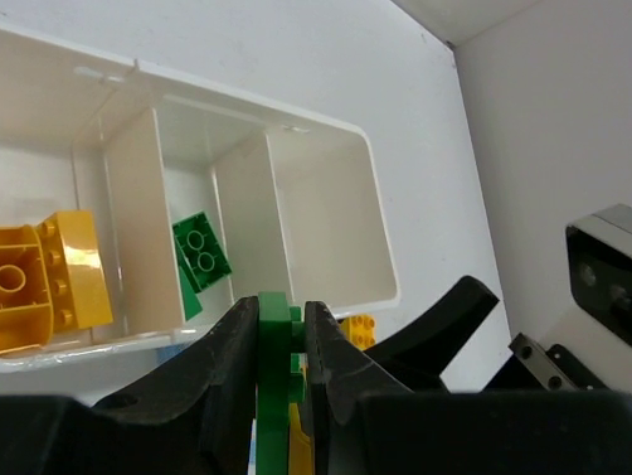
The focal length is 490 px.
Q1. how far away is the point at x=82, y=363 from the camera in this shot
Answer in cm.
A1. Approximately 27.7 centimetres

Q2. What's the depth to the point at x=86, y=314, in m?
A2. Approximately 0.251 metres

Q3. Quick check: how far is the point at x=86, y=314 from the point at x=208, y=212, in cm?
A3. Approximately 13.6 centimetres

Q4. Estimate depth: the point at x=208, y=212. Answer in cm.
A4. Approximately 36.8 centimetres

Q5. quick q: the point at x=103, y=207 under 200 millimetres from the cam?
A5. No

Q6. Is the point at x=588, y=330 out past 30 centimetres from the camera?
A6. No

